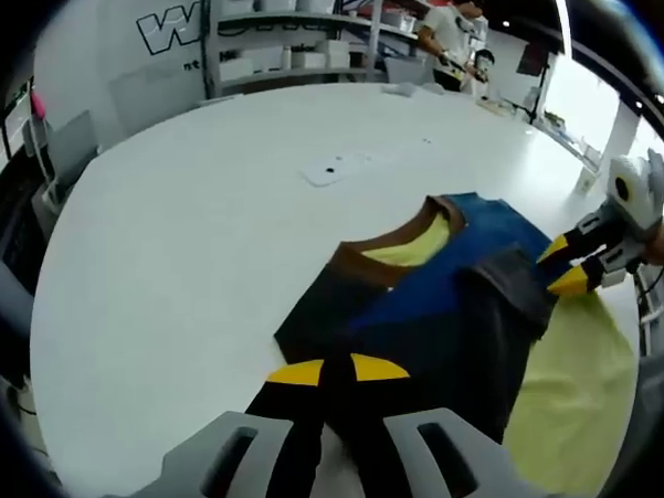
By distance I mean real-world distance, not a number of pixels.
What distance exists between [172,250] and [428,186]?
288 millimetres

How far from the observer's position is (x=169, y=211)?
0.710ft

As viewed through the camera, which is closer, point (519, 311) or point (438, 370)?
point (438, 370)

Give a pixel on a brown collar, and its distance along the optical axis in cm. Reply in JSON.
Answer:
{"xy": [389, 276], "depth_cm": 16.4}

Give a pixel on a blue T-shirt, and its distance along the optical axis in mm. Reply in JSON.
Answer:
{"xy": [464, 276], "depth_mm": 165}

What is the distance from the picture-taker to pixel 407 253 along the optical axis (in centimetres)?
18.1

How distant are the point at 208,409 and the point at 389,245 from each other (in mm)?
179

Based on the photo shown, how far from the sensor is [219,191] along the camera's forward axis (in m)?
0.239

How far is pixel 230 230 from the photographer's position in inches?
7.87

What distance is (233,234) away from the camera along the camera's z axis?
19.6 centimetres

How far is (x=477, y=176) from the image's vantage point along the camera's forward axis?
11.93 inches

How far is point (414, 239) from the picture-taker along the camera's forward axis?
0.643 ft

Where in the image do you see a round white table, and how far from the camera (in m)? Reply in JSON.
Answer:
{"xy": [200, 240], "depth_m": 0.190}

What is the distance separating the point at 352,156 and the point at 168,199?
24.7cm

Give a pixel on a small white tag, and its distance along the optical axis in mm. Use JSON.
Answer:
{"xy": [327, 170], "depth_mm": 272}

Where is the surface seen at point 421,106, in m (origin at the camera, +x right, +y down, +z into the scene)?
(0.274, -0.442, 0.591)

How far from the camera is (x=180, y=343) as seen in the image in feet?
0.418

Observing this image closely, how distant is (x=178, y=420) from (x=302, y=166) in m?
0.285

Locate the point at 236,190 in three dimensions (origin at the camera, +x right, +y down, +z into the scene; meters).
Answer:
(-0.105, -0.065, 0.240)

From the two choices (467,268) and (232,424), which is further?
(467,268)

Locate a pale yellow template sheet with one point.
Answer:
[577,400]

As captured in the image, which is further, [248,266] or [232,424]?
[248,266]
